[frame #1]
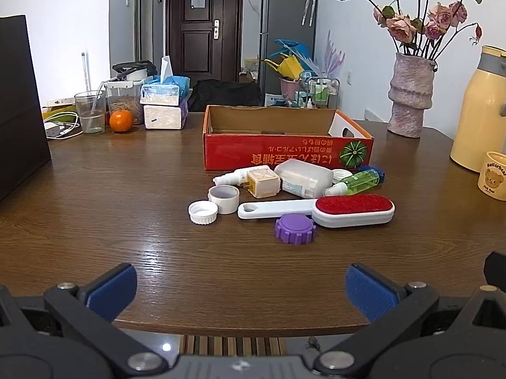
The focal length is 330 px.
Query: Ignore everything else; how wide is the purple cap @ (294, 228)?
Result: 53 millimetres.
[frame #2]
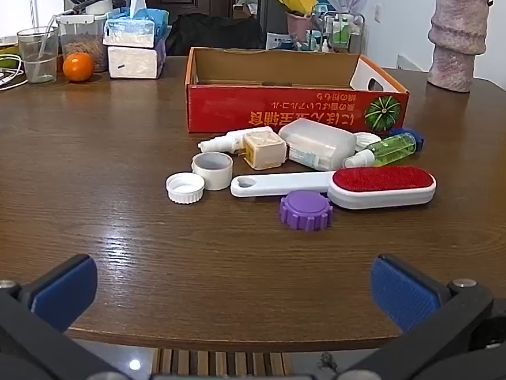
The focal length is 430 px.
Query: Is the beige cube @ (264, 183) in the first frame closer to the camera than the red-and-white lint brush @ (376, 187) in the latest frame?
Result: No.
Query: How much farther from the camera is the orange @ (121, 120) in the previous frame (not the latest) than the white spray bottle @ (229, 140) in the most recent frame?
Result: 243 millimetres.
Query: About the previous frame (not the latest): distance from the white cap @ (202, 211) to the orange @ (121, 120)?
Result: 457 millimetres.
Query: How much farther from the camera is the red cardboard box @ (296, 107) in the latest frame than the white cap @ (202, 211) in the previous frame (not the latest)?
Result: 137 millimetres.
